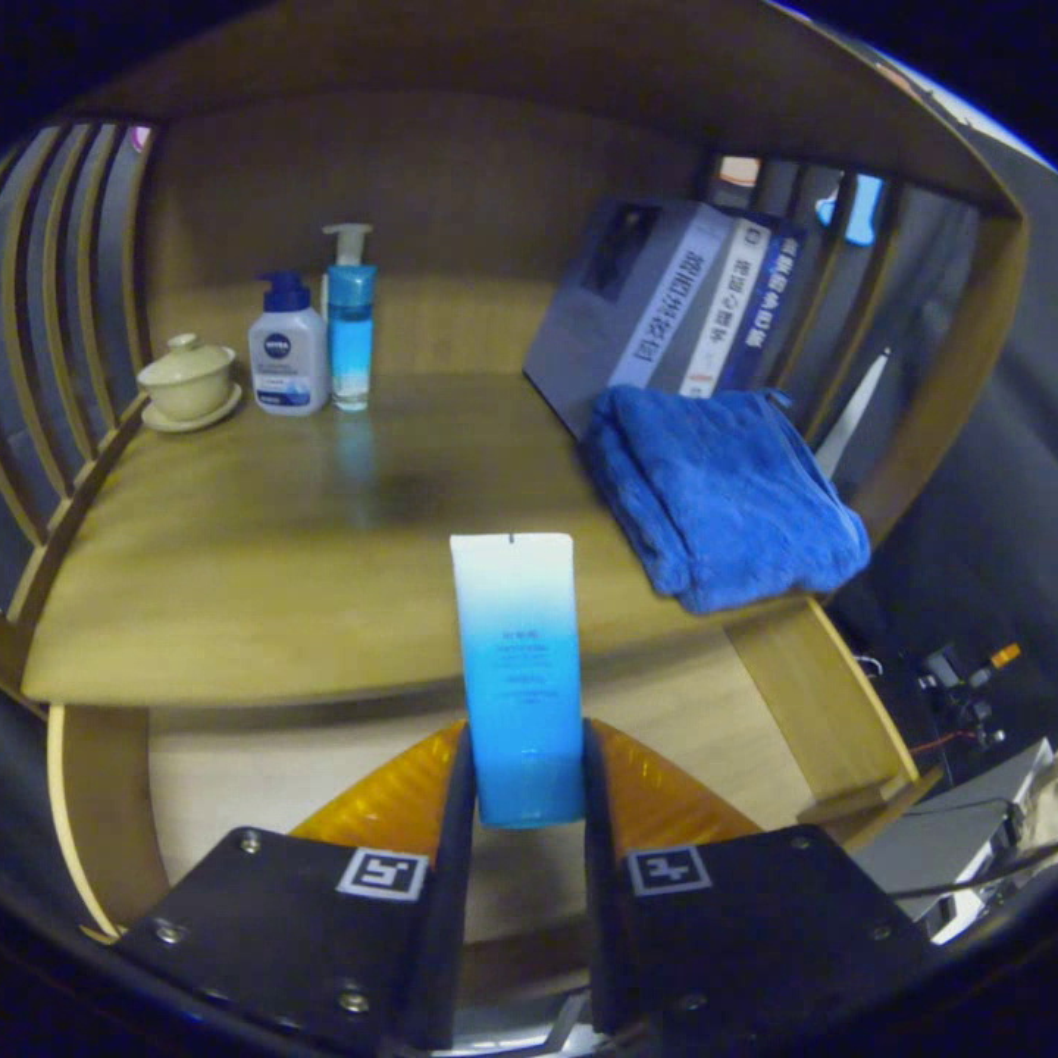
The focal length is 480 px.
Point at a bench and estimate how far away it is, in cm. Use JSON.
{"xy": [272, 560], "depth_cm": 24.0}
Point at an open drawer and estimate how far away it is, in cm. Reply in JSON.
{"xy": [272, 766], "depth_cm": 25.9}
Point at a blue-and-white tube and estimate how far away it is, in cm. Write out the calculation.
Location: (519, 670)
Edges: (464, 684), (580, 676)
Size in the image = √((580 − 464)² + (684 − 676)²) = 116 px
Physical size ≈ 3.2 cm
Depth = focal length × physical size / size in the image = 480 × 3.2 / 116 = 13.2 cm
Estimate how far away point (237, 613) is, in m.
0.21
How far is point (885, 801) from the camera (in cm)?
21.5
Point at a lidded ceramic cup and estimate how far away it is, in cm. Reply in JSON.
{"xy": [187, 382], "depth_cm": 27.3}
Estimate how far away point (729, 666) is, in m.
0.39
